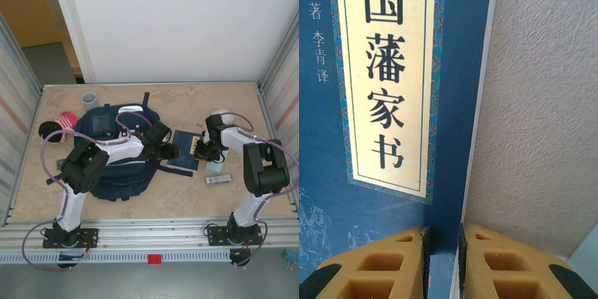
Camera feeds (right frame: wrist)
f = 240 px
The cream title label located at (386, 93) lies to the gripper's left.
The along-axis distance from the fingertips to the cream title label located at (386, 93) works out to 0.5 centimetres.
